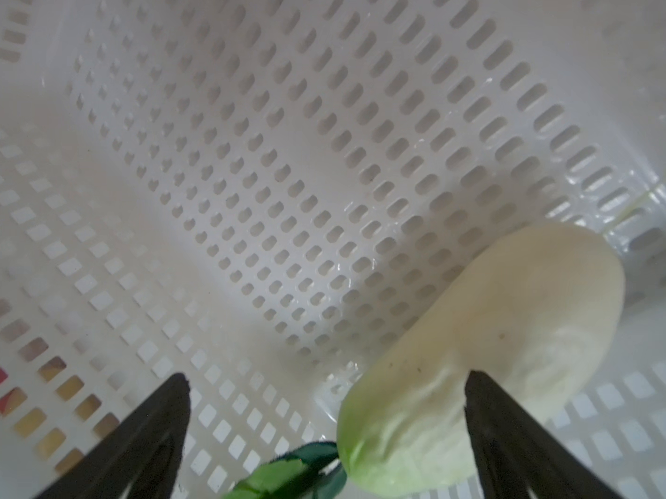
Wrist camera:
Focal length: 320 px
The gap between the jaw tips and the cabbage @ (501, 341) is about 6.0 cm.
